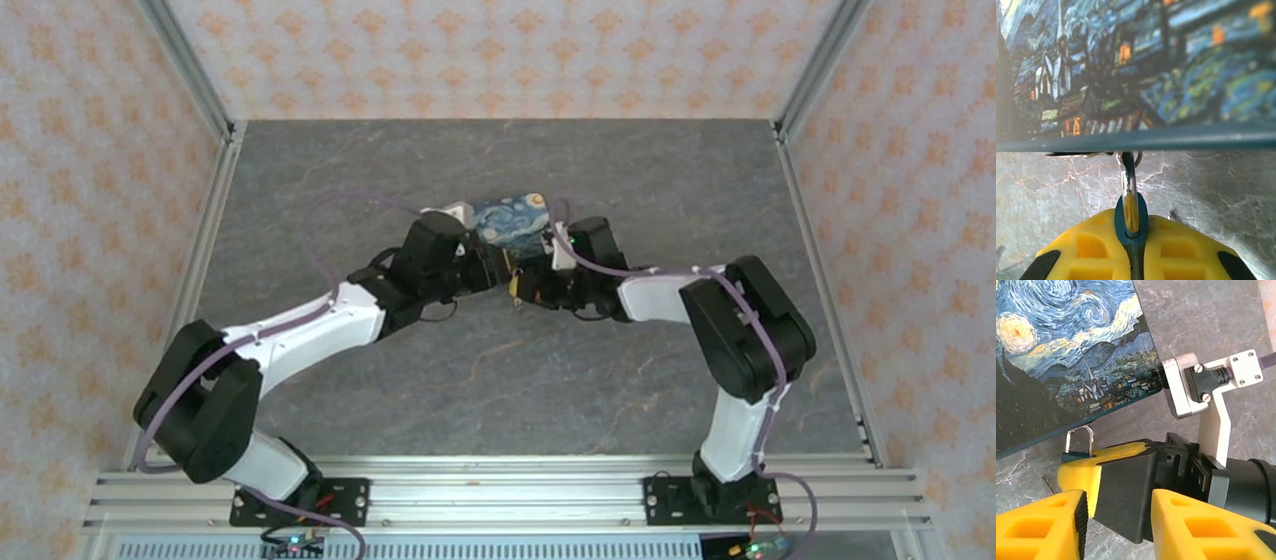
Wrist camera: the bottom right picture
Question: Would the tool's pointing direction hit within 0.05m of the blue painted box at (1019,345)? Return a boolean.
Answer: false

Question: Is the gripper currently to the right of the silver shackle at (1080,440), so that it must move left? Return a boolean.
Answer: true

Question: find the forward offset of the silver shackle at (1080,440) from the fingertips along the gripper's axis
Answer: 0.133m

